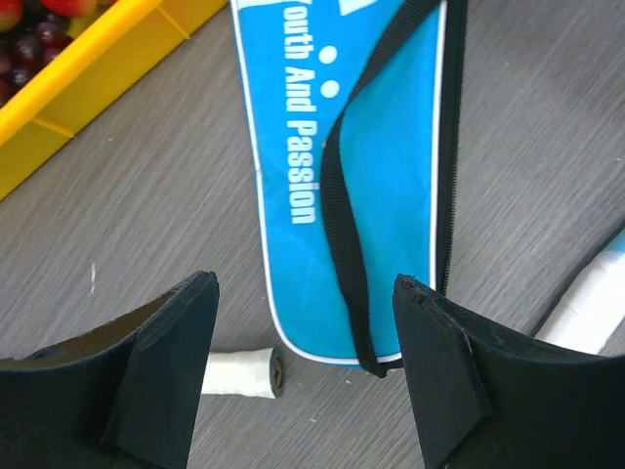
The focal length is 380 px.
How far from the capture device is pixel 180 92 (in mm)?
296

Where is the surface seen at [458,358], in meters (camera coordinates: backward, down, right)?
(-0.080, 0.025, 0.030)

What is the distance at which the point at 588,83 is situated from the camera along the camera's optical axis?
0.726ft

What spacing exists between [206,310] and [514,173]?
19.5 centimetres

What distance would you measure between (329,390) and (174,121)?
22.7cm

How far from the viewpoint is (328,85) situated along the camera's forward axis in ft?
0.802

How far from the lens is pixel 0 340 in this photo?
320 millimetres

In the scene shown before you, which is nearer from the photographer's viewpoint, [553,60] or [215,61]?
[553,60]

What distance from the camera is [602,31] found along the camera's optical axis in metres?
0.222

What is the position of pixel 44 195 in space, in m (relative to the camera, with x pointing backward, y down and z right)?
(-0.323, -0.035, -0.229)

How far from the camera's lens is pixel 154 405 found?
0.087 m

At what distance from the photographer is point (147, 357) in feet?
0.271

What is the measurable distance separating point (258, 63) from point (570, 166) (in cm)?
20.5

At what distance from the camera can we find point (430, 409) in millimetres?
101

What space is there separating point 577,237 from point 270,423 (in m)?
0.220

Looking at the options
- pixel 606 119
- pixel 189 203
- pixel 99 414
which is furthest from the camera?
pixel 189 203

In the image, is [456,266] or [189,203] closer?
[456,266]
